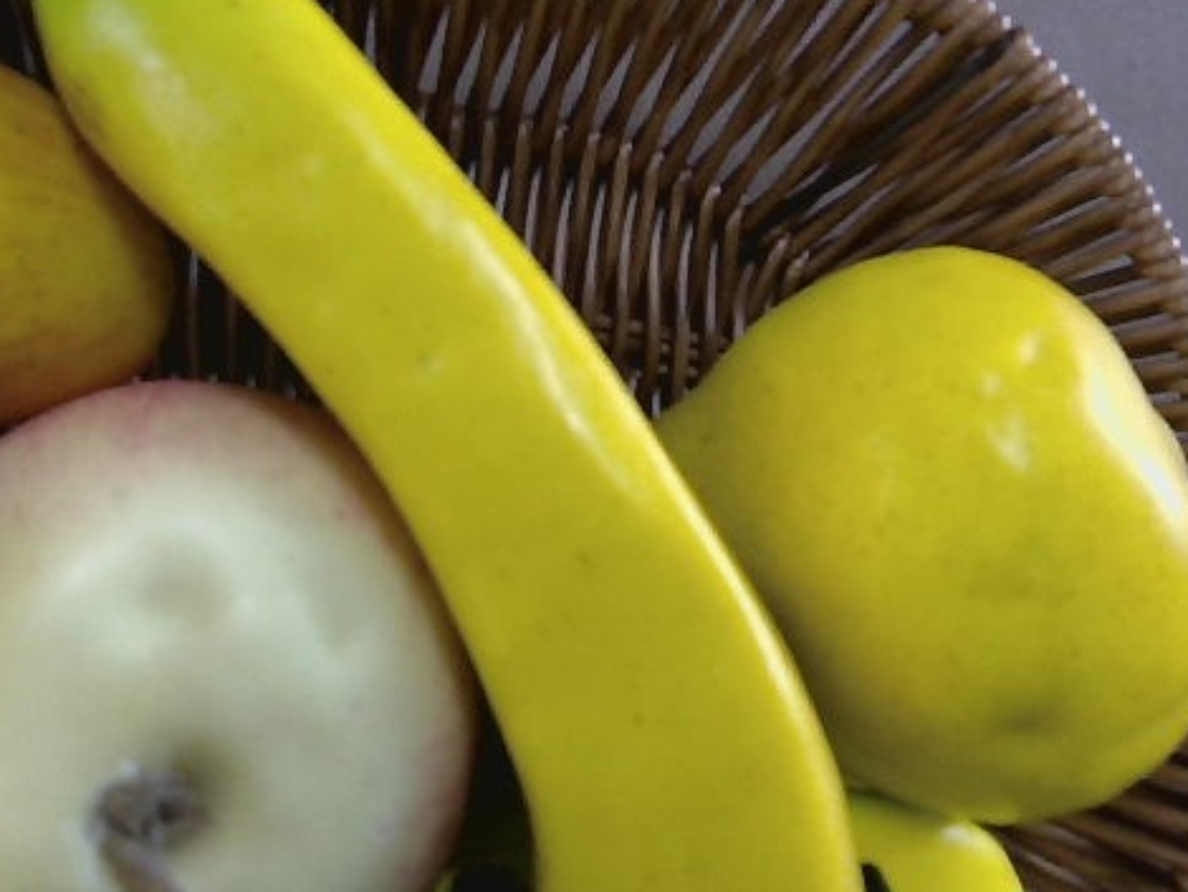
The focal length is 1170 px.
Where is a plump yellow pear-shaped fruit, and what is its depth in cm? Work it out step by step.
Position in the image: (928, 456)
Edge pixels: (828, 275), (1115, 792)
Span in pixels = sqrt((1115 - 828)**2 + (792 - 275)**2) = 591 px
Actual span ~ 7.5 cm
Depth = focal length * actual span / span in pixels = 1170 * 7.5 / 591 = 14.8 cm
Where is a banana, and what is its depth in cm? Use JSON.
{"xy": [671, 759], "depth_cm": 11.7}
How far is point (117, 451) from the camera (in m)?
0.12
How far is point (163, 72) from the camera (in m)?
0.13
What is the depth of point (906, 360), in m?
0.15
